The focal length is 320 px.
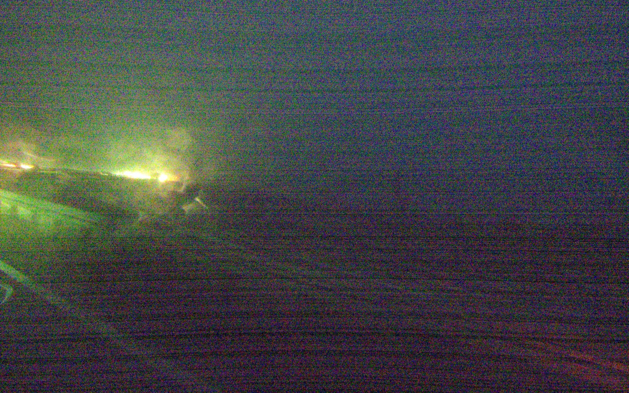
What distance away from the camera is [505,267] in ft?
67.3

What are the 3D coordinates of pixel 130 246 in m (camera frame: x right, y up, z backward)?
(-3.78, -0.81, -6.60)

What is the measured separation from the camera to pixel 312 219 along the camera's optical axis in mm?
38310

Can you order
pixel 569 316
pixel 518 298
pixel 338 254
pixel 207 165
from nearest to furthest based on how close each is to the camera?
1. pixel 207 165
2. pixel 569 316
3. pixel 518 298
4. pixel 338 254

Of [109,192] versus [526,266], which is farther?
[109,192]

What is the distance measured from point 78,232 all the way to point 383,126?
334 inches

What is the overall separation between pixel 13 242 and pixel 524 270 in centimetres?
2507

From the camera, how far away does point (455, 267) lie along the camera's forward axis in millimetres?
16211

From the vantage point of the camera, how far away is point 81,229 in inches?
305

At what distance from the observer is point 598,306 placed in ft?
38.3

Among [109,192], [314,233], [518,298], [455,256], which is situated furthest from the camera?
[109,192]

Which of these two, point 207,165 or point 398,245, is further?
point 398,245

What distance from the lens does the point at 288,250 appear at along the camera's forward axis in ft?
41.6

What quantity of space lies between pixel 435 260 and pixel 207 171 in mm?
16448

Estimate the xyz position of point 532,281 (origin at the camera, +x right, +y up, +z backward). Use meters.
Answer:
(11.30, -3.82, -16.89)

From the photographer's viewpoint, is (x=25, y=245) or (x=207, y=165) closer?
(x=207, y=165)

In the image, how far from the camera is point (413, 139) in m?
1.53

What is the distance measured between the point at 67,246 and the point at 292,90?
6.75 metres

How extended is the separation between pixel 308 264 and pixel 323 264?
58 centimetres

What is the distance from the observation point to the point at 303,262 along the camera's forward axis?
11387 mm

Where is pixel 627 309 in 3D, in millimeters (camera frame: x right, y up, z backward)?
(12253, -3955, -12697)

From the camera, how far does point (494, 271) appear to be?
17.9 metres

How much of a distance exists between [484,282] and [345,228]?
20.0m
